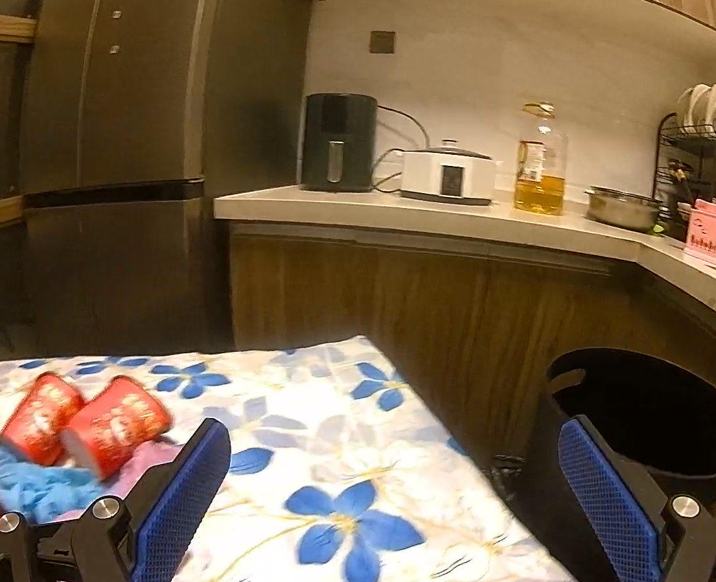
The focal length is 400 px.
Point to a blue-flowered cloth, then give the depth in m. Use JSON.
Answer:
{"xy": [331, 505], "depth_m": 0.266}

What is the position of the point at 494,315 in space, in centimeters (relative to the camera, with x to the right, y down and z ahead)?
(30.1, 5.2, 84.8)

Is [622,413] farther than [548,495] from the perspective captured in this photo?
Yes

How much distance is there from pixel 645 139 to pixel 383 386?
1.356 metres

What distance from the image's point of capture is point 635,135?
109.8 cm

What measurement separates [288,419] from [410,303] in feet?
1.770

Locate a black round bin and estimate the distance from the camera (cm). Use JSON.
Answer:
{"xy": [648, 415], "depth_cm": 36.0}

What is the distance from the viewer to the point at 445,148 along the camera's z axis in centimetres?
105.6

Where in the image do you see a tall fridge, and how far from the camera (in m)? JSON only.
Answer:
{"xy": [137, 116], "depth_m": 0.734}

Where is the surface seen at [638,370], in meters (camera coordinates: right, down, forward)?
(0.317, 0.087, 0.367)

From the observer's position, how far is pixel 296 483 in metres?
0.282

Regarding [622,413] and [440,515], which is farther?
[622,413]

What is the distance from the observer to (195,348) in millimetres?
884

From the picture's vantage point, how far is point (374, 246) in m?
0.860

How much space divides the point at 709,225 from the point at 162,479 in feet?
3.256

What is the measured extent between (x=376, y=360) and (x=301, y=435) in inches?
7.14

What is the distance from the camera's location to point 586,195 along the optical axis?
3.953 ft

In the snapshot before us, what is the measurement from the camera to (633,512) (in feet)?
0.189

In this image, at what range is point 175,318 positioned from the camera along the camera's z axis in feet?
2.842

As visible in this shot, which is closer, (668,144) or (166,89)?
(166,89)
